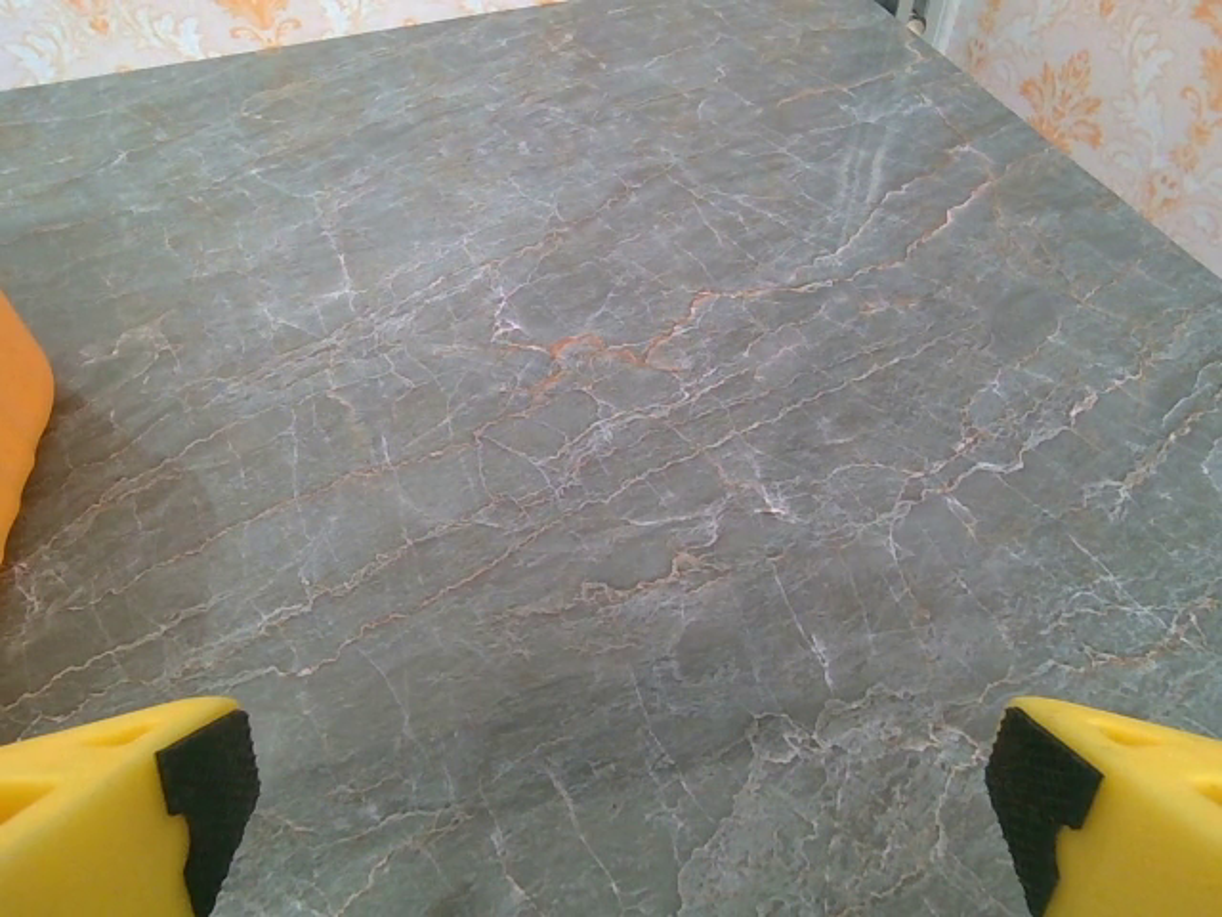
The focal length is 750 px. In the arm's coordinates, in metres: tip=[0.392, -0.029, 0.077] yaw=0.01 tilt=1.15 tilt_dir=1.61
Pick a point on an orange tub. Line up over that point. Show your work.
Orange tub: at (16, 423)
Spot straight below the gripper: (644, 847)
Offset right in the image ≈ -0.167 m
Offset up in the image ≈ 0.102 m
Image right, in the arm's axes = (cos(yaw), sin(yaw)) = (cos(0.01), sin(0.01)) = (1.000, 0.010)
Image up, in the arm's axes = (-sin(yaw), cos(yaw)) = (-0.010, 1.000)
Move = offset right · image right + offset up · image up = -0.167 · (1.000, 0.010) + 0.102 · (-0.010, 1.000) = (-0.168, 0.100) m
Target = tip + move = (0.392, -0.029) + (-0.168, 0.100) = (0.224, 0.071) m
Distance to move = √((-0.168)² + 0.100²) = 0.196 m
Lined up to begin with (within 0.02 m)? 0.196 ≥ 0.02, so no
